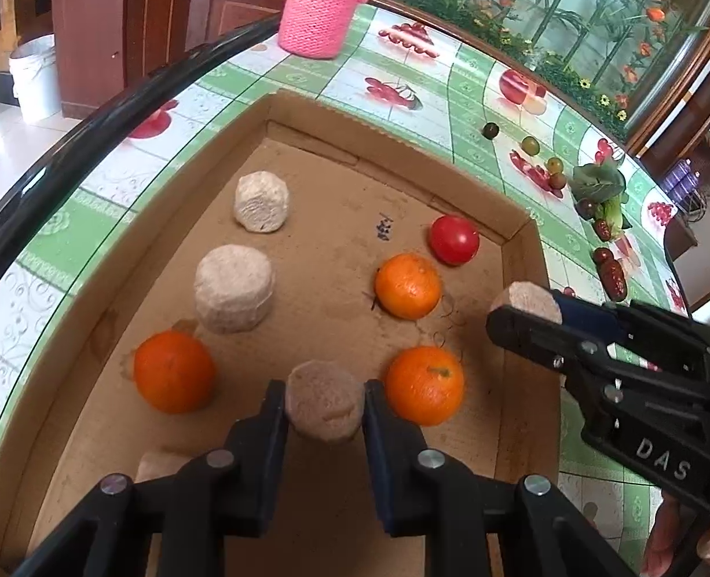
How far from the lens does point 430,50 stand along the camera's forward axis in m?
0.435

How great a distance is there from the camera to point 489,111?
43.6 cm

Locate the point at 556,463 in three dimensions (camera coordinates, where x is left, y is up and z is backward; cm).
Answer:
(-9.5, -7.8, -13.0)

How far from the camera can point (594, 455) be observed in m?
0.189

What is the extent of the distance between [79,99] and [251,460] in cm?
168.3

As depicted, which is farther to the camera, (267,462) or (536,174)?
(536,174)

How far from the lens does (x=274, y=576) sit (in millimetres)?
100

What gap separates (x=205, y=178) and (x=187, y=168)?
0.019m

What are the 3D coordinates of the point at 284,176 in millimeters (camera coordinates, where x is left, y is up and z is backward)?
(43, 70, -211)

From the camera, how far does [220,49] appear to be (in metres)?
0.278

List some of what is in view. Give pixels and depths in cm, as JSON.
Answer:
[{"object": "tan puck", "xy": [322, 408], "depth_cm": 9.8}, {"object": "cardboard tray", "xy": [527, 411], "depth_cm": 16.3}]

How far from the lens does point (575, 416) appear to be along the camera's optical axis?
0.201 metres

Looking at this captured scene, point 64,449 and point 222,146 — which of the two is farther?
point 222,146

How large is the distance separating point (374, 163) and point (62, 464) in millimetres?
245

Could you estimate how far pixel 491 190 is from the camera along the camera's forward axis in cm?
22.5

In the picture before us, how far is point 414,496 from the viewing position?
0.071 metres

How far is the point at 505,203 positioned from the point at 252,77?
0.240 meters
